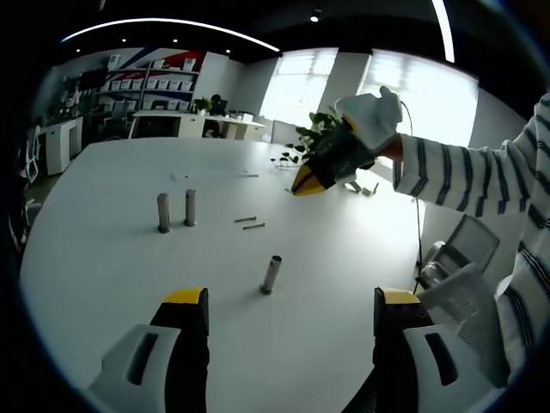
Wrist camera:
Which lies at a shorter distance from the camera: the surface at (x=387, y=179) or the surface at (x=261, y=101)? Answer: surface at (x=387, y=179)
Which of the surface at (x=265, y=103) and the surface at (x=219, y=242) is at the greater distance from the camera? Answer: surface at (x=265, y=103)
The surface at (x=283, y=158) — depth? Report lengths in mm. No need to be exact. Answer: 762
